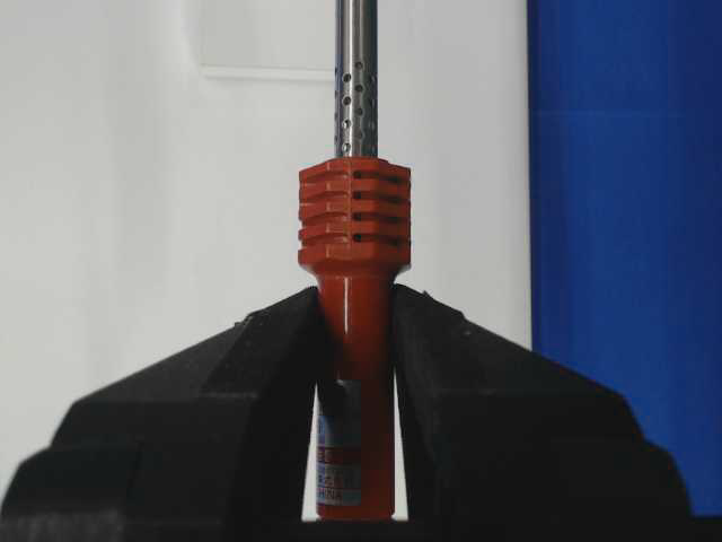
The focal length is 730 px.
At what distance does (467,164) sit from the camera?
30.8cm

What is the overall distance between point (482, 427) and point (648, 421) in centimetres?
27.9

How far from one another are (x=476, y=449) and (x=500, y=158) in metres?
0.251

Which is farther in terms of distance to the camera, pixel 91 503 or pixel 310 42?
pixel 310 42

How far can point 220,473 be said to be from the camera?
7.0cm

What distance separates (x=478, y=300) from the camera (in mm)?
310

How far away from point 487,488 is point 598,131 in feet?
0.926

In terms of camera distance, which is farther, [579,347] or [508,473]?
[579,347]

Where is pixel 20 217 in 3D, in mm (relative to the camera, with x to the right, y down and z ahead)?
(-128, -25, 281)

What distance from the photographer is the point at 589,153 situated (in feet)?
1.054

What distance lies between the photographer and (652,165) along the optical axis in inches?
12.90

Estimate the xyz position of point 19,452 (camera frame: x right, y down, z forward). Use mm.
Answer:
(-129, 65, 281)

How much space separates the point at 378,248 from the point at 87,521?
0.091 m

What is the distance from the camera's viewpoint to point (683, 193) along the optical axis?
331 millimetres

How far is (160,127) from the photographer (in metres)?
0.288

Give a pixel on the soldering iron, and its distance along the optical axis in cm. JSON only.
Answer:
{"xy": [354, 227], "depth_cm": 14.7}

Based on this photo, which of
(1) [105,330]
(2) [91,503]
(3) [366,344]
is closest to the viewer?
(2) [91,503]

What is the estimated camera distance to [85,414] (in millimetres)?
78
